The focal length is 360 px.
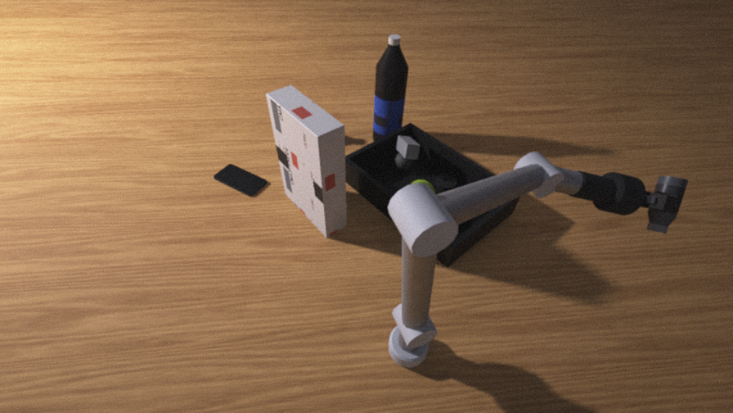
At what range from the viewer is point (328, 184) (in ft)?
2.434

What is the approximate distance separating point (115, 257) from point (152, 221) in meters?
0.114

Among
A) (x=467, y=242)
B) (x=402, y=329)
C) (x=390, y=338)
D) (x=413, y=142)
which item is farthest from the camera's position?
(x=413, y=142)

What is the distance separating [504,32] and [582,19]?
0.514 metres

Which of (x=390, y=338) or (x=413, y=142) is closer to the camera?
(x=390, y=338)

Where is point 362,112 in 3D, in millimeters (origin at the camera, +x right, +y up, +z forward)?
(-15, 321, 1228)

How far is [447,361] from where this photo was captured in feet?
2.184

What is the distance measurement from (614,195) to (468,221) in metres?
0.334

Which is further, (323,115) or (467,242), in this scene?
(467,242)

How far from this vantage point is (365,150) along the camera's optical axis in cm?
96.9

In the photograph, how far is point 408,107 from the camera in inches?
49.50

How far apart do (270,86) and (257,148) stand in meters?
0.372

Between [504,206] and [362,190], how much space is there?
35.2 cm

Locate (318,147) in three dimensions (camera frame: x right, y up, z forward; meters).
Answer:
(-0.088, 0.109, 0.659)

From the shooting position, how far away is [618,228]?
90.1 cm

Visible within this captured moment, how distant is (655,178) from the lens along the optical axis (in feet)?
3.397

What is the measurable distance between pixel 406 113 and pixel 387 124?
0.718ft

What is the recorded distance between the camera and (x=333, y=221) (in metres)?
0.834

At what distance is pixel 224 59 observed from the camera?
147.1 centimetres

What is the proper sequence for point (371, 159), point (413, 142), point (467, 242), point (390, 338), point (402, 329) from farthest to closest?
1. point (371, 159)
2. point (413, 142)
3. point (467, 242)
4. point (390, 338)
5. point (402, 329)

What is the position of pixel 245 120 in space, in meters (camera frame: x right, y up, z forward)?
(-0.397, 0.284, 1.180)

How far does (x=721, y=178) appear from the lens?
104.3cm

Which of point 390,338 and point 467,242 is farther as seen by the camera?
point 467,242
